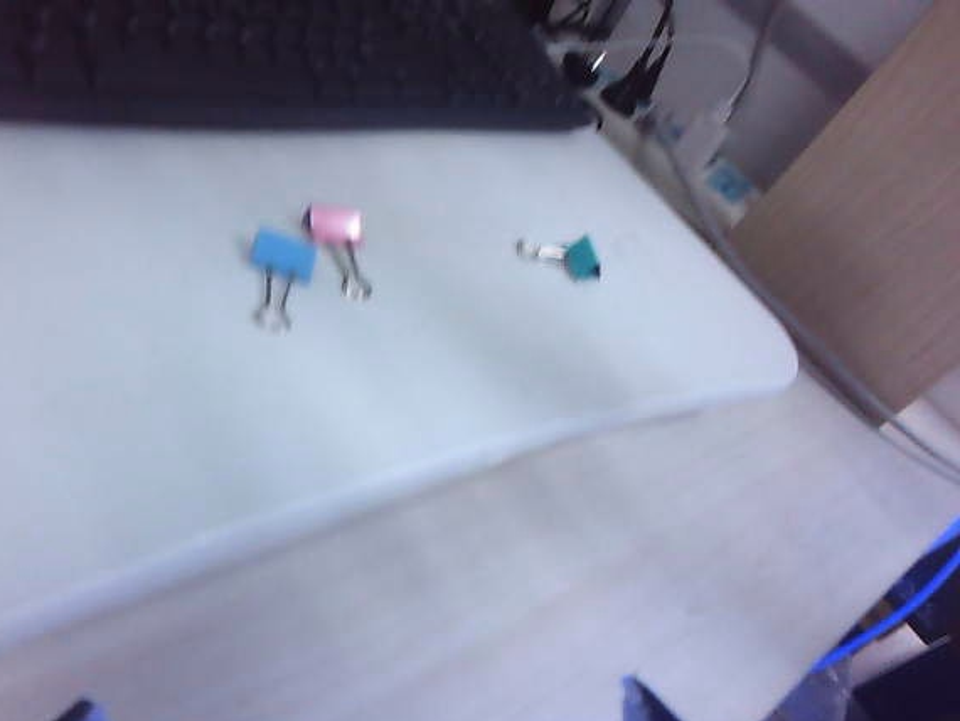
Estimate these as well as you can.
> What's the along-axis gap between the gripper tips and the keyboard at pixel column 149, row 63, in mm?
303
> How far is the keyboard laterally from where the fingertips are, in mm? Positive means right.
-120
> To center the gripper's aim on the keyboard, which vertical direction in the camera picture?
up
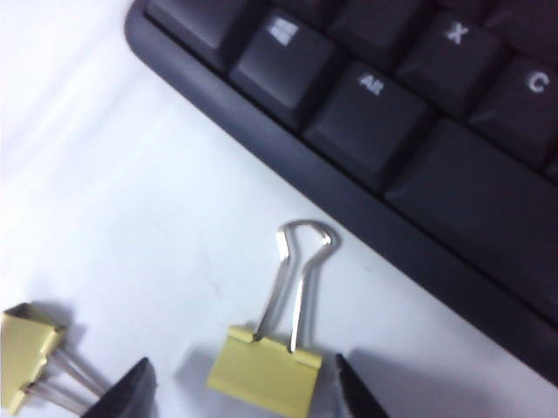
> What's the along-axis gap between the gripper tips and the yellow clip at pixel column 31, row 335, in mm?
9
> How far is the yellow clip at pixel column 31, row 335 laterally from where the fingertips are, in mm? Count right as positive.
-58
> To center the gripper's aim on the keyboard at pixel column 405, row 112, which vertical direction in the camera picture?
up
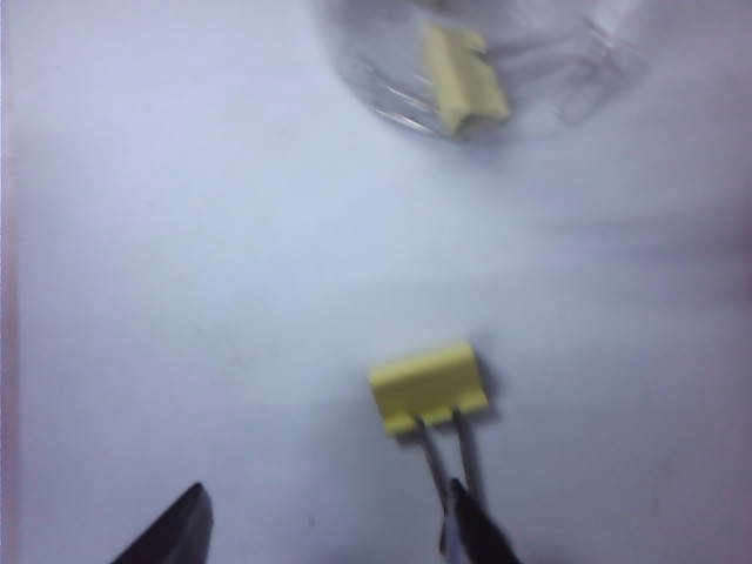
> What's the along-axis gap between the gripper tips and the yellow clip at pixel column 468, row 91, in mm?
85
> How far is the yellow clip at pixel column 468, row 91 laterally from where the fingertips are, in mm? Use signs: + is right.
30
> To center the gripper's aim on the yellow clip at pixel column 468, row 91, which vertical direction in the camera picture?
up
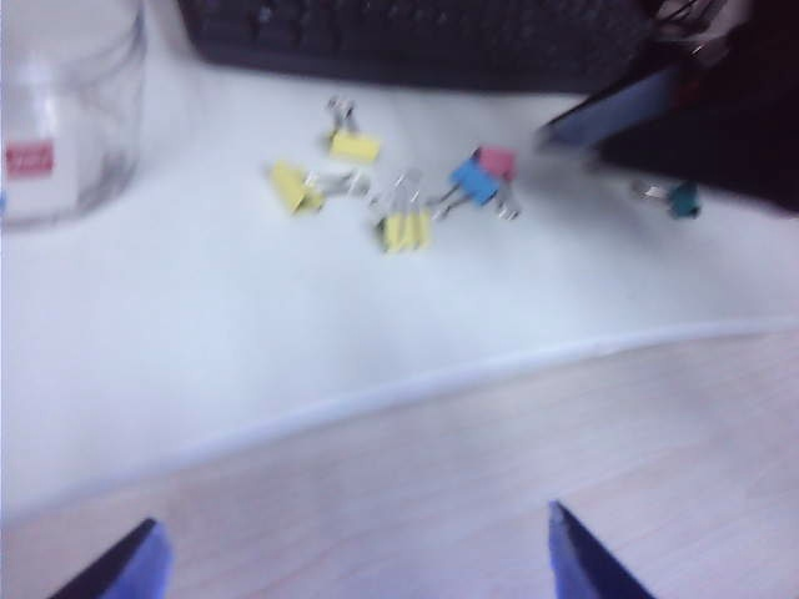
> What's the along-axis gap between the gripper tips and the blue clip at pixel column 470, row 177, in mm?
251
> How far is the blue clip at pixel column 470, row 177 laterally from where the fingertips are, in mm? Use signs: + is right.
41
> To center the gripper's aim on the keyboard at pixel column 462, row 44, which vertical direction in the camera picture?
up
